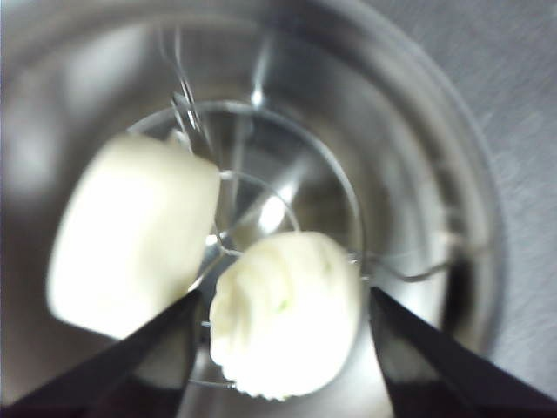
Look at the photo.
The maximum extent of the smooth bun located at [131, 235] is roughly 5.8 cm.
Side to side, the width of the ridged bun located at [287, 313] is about 4.8 cm.
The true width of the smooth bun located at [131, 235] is 4.1 cm.
